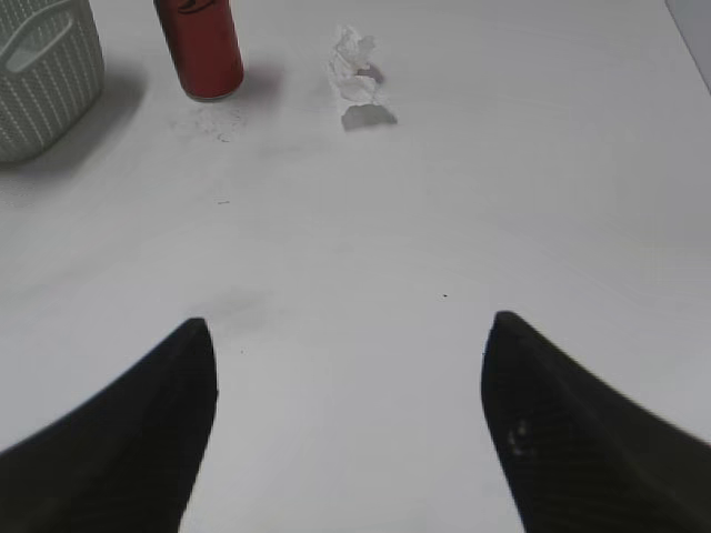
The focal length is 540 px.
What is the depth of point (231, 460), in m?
0.28
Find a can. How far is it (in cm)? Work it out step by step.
Location: (200, 44)
Edges: (171, 53), (236, 38)
Size in pixels = √((236 - 171)² + (53 - 38)²) = 67 px
Actual size ≈ 4.9 cm
Distance = focal length · actual size / size in pixels = 540 · 4.9 / 67 = 39.5 cm
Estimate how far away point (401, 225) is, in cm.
35.9
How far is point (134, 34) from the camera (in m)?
0.50
